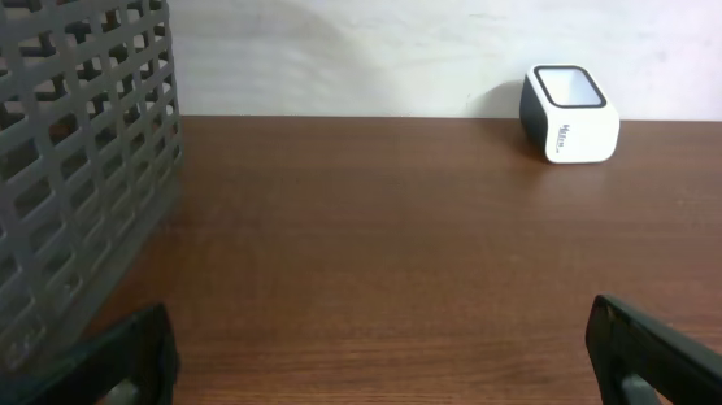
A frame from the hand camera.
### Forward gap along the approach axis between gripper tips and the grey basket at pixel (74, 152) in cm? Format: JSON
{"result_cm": 15.4}

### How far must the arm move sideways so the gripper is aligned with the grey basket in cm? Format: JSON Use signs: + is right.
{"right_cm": -18.1}

